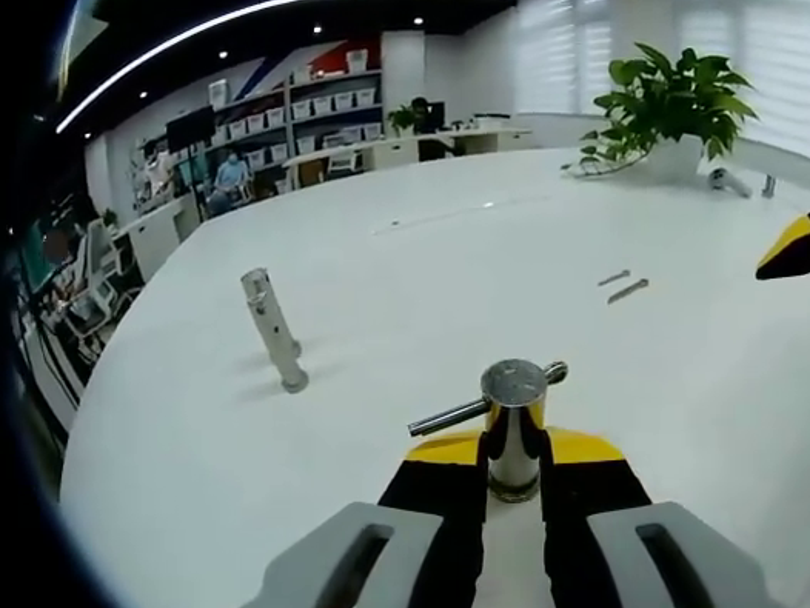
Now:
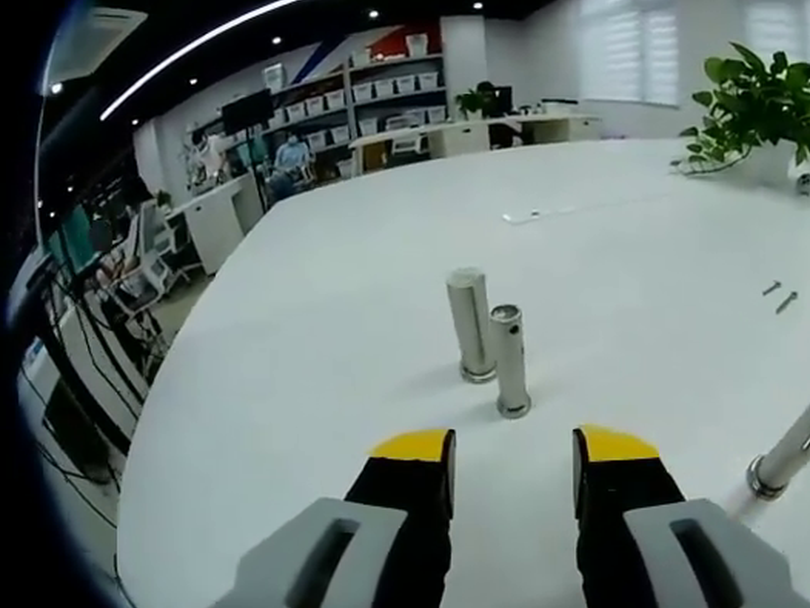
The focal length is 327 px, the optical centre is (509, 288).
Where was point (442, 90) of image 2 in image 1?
[379, 106]
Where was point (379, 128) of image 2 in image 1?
[317, 146]
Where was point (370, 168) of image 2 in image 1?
[304, 186]
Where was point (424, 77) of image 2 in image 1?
[361, 94]
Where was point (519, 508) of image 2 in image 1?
[273, 463]
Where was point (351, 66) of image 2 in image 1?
[292, 83]
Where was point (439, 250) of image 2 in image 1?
[303, 260]
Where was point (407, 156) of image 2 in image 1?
[341, 173]
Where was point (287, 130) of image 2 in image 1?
[228, 147]
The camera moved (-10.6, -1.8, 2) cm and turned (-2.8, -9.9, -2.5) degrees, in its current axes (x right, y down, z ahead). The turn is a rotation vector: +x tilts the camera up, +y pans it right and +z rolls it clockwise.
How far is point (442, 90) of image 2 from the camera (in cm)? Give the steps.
Match in image 1: (379, 106)
Lens distortion: too large to triangulate
Depth ≈ 411.9 cm
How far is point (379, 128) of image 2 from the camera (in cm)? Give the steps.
Match in image 1: (317, 146)
Lens distortion: too large to triangulate
Depth ≈ 406.4 cm
